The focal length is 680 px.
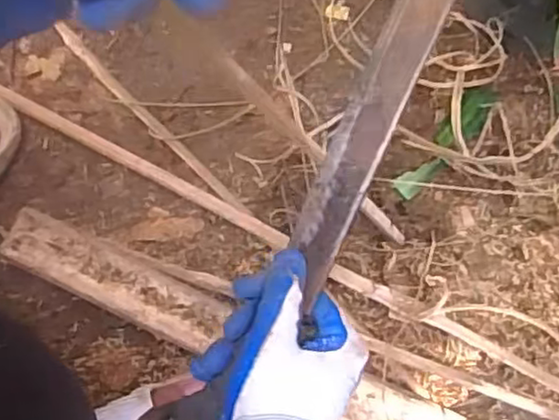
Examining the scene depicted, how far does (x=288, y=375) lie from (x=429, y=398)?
9.87 inches

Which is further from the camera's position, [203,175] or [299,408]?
[203,175]

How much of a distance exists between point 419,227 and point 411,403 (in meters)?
0.156

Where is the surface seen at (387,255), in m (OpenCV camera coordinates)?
(0.097, 0.041, 0.606)

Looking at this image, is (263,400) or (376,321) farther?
(376,321)

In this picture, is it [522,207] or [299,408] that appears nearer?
[299,408]

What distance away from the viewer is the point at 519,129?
2.129ft

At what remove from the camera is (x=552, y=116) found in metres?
0.653

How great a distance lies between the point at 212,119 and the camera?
657 mm

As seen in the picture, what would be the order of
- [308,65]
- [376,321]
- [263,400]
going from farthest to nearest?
[308,65] > [376,321] > [263,400]

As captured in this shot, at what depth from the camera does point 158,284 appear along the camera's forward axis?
590 millimetres

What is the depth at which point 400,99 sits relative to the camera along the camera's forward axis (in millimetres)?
413

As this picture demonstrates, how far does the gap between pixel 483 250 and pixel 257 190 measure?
213 millimetres

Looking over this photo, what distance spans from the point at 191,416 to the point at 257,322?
82mm

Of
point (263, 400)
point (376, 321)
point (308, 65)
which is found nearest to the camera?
point (263, 400)

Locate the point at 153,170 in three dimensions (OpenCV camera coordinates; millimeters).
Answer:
(-117, -37, 625)

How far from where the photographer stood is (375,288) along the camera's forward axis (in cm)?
58.7

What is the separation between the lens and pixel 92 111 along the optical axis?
653 millimetres

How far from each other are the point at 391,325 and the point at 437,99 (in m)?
0.220

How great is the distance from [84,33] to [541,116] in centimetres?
45.0

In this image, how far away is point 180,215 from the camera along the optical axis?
629mm

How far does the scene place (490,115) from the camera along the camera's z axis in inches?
24.10

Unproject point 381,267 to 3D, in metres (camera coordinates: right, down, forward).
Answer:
(0.092, 0.052, 0.607)
